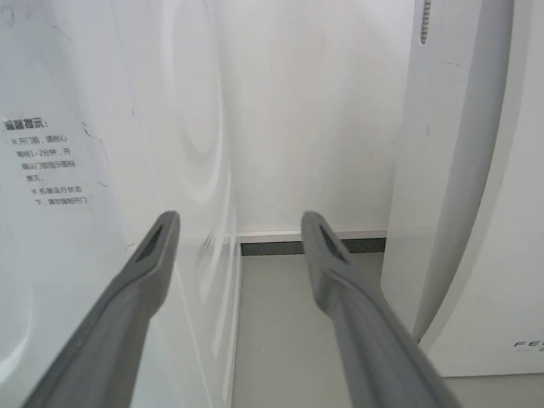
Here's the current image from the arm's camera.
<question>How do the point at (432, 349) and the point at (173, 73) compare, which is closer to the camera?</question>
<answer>The point at (173, 73).</answer>
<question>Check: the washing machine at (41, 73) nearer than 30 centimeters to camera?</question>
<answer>Yes.</answer>
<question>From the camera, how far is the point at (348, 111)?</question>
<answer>About 65.1 centimeters.</answer>
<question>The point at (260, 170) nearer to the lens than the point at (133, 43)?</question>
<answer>No.</answer>
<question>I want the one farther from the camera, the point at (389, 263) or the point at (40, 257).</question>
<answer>The point at (389, 263).</answer>
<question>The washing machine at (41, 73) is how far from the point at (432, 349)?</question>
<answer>About 56.4 centimeters.</answer>
